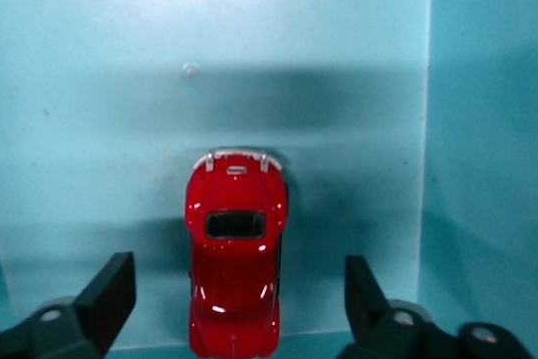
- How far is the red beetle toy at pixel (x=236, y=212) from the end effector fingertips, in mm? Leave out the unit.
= 25
